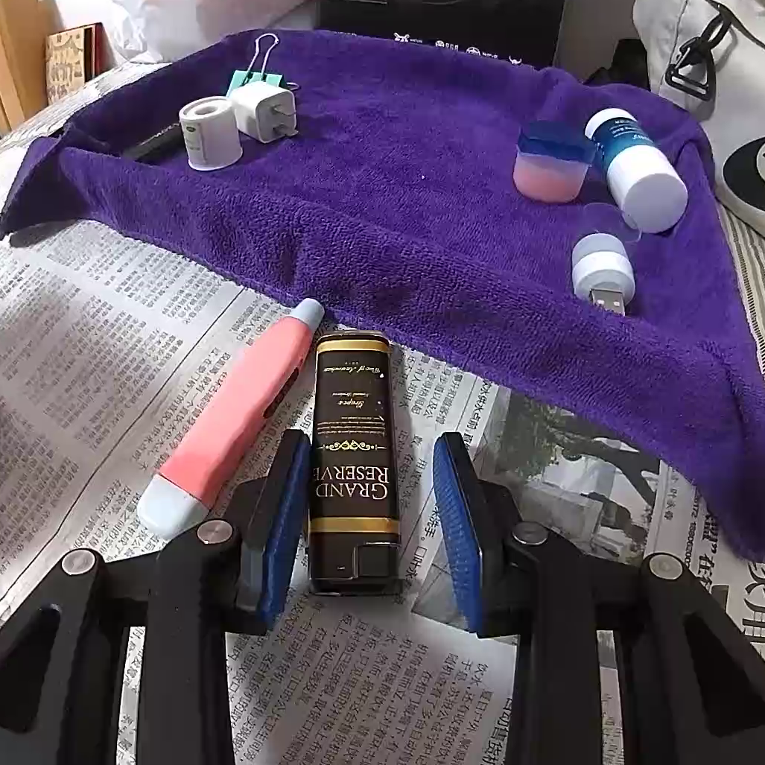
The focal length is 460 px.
### Can the hand, opened 0.029 metres, get around the pink pen-shaped tube at (237,416)? Answer yes or no.
Yes

### Out of the purple towel at (399,211) and the pink pen-shaped tube at (237,416), which one is the farther away?
The purple towel

### Report the depth value at the newspaper at (80,345).
0.15 metres

